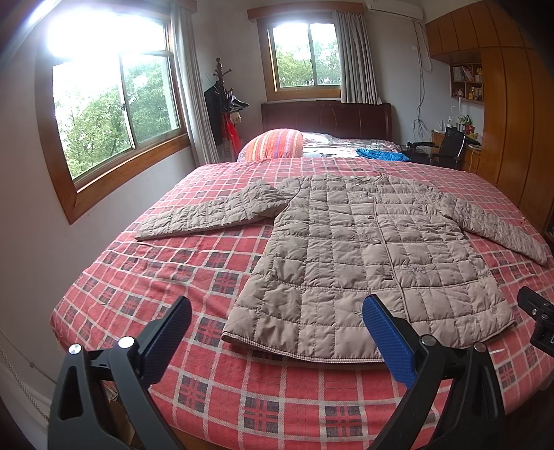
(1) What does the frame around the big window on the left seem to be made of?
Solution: Brown wood
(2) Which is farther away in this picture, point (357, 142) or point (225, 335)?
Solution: Point (357, 142).
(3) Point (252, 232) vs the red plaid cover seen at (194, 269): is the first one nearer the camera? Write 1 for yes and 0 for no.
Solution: 0
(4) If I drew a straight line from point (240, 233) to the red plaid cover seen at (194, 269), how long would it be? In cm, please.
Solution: 13.6 cm.
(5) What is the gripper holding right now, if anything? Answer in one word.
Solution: Nothing
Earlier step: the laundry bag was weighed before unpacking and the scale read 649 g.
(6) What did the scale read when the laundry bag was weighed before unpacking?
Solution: The scale read 649 g.
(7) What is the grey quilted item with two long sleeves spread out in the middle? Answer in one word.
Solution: Jacket
